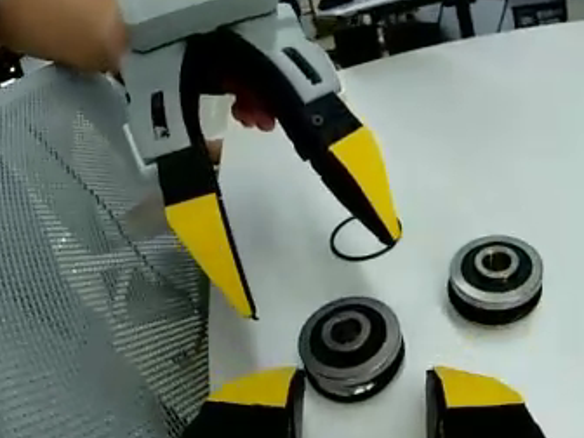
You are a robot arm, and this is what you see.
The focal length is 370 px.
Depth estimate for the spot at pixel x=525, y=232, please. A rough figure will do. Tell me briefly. Estimated at 17 cm.
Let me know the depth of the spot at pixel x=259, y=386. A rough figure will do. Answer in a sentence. It's roughly 10 cm from the lens.
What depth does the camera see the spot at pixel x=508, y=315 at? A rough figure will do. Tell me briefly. Looks like 12 cm.
